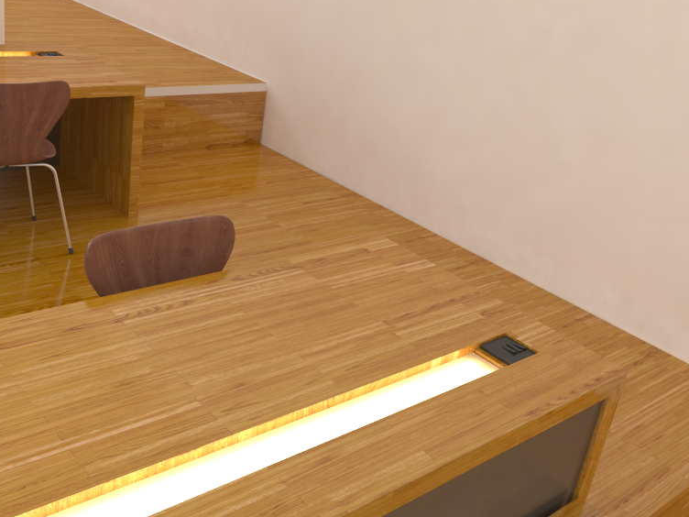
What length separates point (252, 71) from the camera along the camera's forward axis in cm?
488

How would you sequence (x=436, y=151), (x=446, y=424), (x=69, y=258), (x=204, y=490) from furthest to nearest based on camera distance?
(x=436, y=151), (x=69, y=258), (x=446, y=424), (x=204, y=490)

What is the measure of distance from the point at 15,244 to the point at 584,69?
237cm

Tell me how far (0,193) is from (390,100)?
191cm

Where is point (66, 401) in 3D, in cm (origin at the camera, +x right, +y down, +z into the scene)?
(-47, 24, 136)

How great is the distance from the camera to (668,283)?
3.15 meters

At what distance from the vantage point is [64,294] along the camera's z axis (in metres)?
2.90

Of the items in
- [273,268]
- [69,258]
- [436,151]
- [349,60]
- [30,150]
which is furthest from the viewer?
[349,60]

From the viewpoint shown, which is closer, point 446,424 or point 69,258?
point 446,424

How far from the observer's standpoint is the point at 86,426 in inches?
51.5

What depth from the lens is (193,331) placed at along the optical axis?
64.0 inches

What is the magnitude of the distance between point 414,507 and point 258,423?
30cm

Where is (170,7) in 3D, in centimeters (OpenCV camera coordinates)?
(-118, -170, 543)

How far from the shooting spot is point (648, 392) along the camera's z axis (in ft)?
9.50

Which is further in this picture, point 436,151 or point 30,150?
point 436,151

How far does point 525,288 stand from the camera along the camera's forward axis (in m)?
3.55

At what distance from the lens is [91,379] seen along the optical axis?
4.67ft

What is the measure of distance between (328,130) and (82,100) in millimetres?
1337

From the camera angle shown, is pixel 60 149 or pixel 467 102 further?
pixel 60 149

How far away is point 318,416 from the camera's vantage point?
1.47m

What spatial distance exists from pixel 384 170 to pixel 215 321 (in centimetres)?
262

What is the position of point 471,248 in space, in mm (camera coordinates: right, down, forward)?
(599, -46, 3851)

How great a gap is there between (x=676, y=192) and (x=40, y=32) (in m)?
4.00
